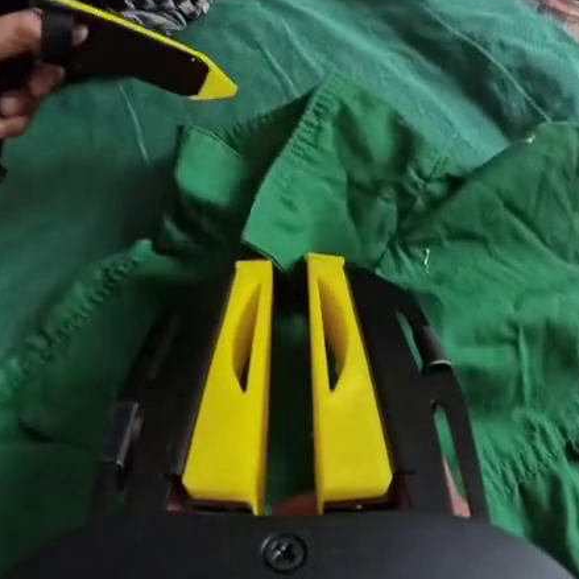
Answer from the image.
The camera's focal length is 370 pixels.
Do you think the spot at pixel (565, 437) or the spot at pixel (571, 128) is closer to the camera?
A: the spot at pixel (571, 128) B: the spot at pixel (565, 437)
B
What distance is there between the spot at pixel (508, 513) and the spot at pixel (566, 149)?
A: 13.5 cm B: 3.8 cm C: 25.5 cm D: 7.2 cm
C
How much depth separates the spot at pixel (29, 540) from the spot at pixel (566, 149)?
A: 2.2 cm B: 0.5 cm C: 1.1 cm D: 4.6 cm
D
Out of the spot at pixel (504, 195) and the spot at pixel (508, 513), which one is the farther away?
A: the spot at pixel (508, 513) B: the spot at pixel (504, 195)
B
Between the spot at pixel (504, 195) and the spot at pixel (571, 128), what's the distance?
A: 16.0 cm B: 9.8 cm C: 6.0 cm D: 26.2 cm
B
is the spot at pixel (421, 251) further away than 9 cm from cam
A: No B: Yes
B
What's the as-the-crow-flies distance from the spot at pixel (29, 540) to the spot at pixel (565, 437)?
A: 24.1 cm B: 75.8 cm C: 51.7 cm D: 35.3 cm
D
